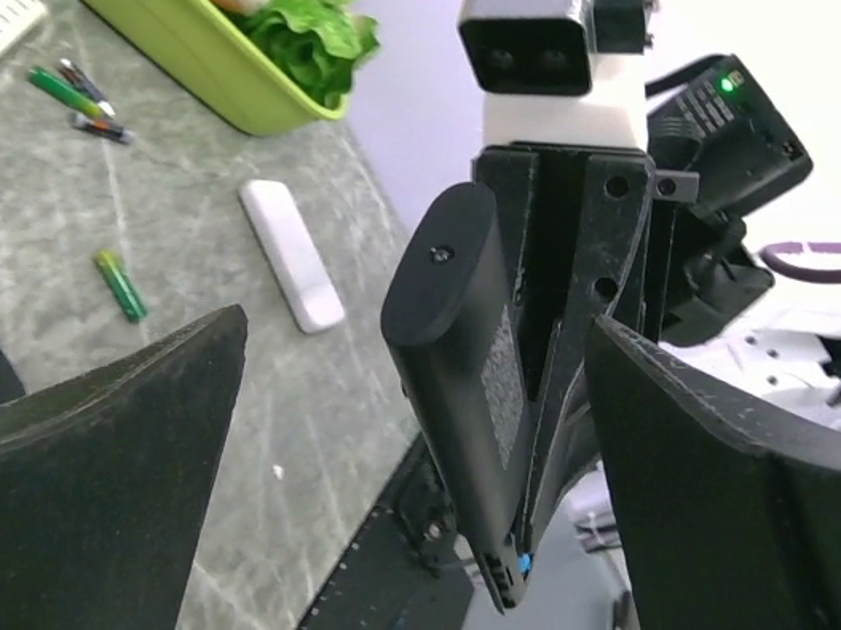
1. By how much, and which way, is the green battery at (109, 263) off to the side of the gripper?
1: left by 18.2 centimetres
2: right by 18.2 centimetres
1
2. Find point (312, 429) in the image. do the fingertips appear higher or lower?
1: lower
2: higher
2
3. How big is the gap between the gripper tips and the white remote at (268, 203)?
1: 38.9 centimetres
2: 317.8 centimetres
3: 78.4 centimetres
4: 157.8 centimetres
1
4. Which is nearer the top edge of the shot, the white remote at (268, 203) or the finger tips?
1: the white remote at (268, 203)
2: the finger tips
1
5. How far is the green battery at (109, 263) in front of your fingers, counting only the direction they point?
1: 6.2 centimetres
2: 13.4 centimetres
2
